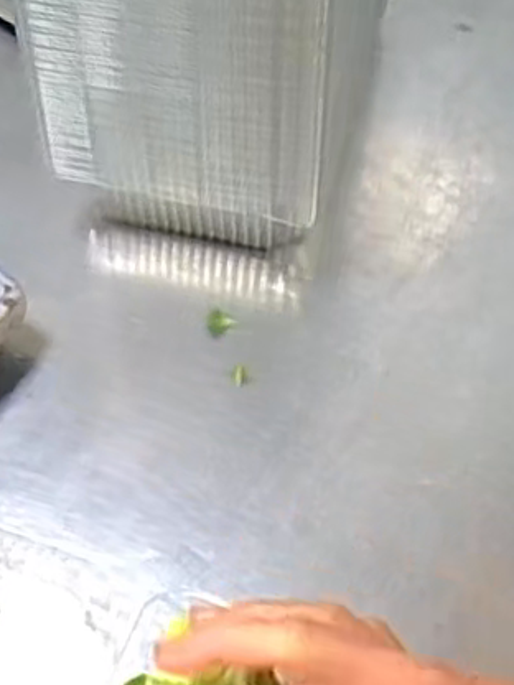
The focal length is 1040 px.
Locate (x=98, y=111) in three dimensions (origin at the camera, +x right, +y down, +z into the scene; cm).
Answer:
(-8.9, -13.0, 56.7)

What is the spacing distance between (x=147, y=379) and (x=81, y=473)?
70 millimetres

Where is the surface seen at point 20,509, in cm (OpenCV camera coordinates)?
(-12.3, 8.6, 54.4)

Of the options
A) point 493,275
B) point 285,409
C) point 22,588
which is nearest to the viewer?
point 22,588

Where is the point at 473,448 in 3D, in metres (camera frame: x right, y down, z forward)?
(0.118, 0.057, 0.581)

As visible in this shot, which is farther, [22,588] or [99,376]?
[99,376]

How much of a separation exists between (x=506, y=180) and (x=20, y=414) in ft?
1.199

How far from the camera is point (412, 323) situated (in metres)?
0.622

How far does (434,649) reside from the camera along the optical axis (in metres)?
0.521

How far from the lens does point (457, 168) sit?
2.321ft

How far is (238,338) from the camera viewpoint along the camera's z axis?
61.5cm

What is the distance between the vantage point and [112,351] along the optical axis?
2.000 feet

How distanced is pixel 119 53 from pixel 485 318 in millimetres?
269

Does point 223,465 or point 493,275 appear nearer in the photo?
point 223,465

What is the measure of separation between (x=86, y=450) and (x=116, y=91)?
0.648 ft

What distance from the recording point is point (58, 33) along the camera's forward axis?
53.0 cm

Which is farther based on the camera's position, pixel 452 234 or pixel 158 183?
pixel 452 234

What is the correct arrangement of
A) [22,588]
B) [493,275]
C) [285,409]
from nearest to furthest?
1. [22,588]
2. [285,409]
3. [493,275]

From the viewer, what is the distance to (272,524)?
0.550m

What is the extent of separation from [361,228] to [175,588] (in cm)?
26.3

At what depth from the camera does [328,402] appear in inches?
23.22

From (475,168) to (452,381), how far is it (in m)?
0.185

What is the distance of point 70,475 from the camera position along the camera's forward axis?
0.563 metres
